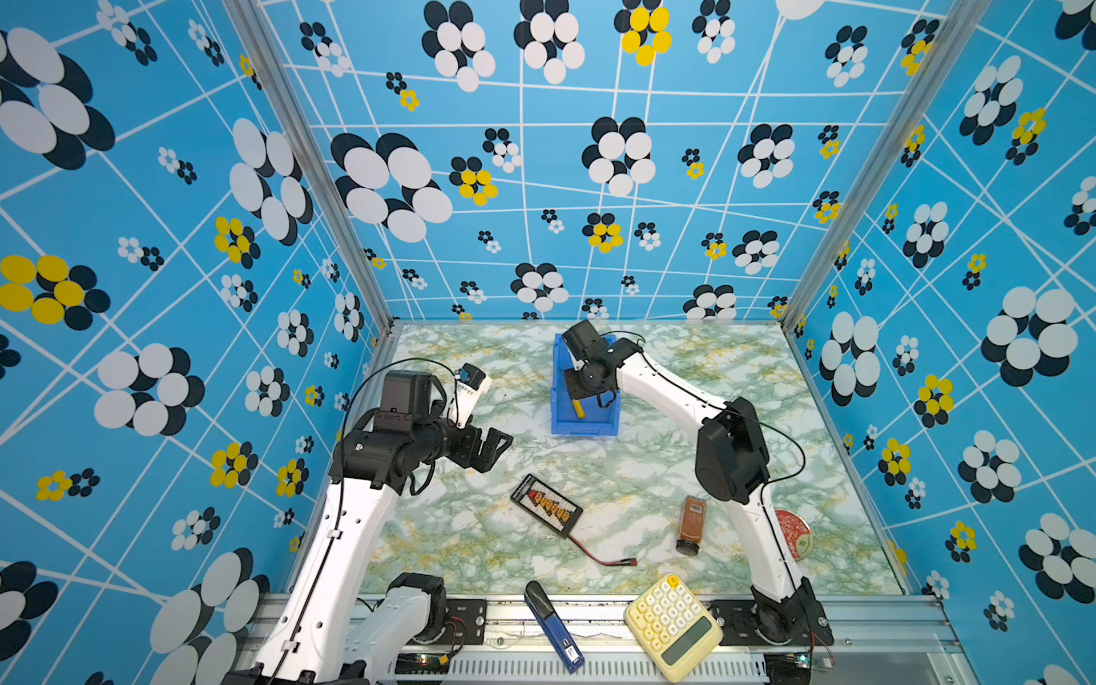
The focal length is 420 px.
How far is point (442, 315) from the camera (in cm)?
125.5
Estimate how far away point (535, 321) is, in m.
1.263
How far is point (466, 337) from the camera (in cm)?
120.0
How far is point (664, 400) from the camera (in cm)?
63.7
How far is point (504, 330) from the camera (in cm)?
121.4
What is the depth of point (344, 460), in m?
0.474
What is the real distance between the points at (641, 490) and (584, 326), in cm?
38.9
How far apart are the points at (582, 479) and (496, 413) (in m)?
0.265
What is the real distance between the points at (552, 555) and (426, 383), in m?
0.469
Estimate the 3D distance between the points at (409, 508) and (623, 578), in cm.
46.0
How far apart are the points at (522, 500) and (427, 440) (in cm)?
36.5
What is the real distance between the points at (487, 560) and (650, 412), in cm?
49.6
